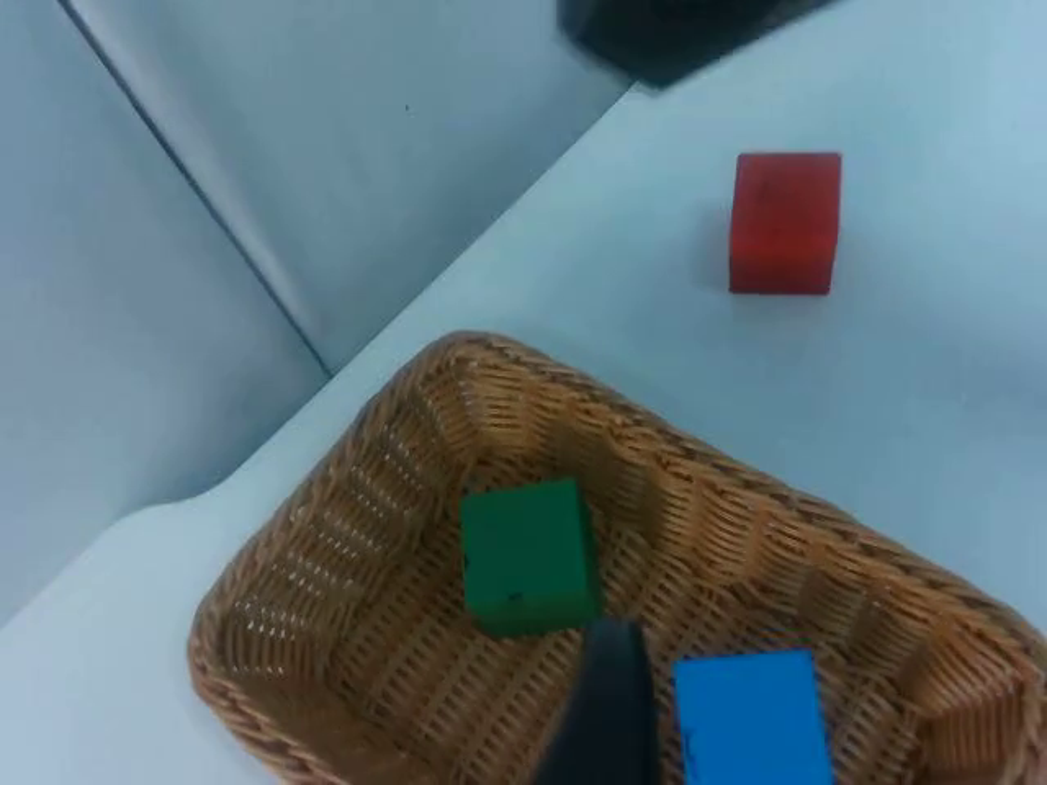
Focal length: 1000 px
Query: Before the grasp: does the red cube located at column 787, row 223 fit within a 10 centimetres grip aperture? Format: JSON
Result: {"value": true}
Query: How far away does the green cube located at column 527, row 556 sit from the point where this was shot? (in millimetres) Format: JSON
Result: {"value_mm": 399}
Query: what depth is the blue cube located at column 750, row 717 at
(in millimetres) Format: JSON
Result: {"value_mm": 353}
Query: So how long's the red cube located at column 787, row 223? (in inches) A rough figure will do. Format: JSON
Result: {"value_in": 3}
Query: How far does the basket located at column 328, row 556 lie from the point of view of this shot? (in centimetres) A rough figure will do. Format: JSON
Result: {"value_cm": 44}
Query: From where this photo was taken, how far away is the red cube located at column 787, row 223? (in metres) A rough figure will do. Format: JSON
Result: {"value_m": 0.47}
